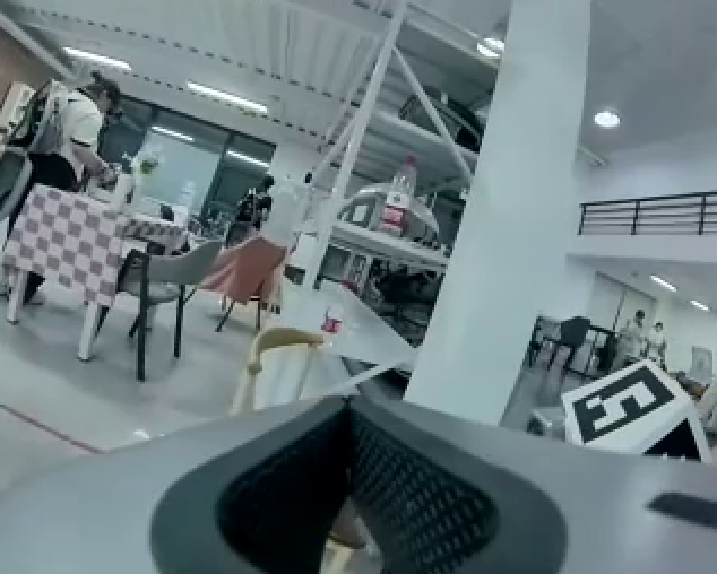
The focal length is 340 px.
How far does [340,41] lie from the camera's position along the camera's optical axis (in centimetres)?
271.8

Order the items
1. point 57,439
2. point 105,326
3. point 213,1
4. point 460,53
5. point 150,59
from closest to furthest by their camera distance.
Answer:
point 57,439 < point 460,53 < point 105,326 < point 213,1 < point 150,59

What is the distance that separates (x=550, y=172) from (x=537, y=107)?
0.722 ft

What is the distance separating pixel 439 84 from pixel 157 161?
1.466m

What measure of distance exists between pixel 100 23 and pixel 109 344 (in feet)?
14.431

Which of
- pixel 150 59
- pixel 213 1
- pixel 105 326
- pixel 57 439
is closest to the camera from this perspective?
pixel 57 439

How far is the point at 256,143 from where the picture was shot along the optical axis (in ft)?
14.175

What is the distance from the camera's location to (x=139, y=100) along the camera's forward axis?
12.744ft

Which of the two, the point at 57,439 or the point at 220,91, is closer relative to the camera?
the point at 57,439

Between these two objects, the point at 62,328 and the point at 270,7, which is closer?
the point at 62,328

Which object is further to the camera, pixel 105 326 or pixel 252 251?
pixel 252 251

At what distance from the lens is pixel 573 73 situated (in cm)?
94.0

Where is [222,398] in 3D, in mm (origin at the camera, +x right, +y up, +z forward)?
(-691, -597, 1689)

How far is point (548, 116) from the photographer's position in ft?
3.116

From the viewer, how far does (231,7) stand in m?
2.455

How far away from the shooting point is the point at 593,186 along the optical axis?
271.26 inches

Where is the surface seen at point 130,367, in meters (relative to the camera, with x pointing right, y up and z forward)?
(-1.166, -0.451, 1.566)

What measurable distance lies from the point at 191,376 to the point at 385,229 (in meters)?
1.368

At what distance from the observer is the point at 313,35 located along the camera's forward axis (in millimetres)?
2700

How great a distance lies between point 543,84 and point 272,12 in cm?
278.8

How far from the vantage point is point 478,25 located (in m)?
2.033

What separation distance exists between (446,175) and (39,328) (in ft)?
7.440

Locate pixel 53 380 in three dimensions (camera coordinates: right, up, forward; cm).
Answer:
(-127.0, -44.9, 114.3)
